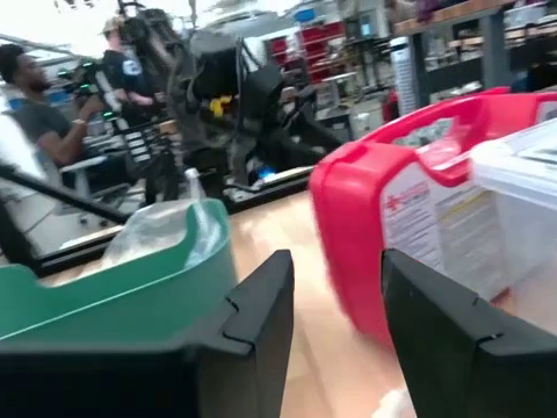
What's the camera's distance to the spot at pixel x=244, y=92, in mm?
Roughly 470 mm.

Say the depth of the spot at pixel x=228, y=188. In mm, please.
The camera is 759 mm from the spot at pixel x=228, y=188.

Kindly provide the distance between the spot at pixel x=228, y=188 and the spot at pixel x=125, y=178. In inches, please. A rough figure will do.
About 97 in.

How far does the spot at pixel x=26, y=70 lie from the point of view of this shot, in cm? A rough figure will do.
Roughly 279 cm from the viewpoint.

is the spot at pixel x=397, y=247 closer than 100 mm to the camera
no

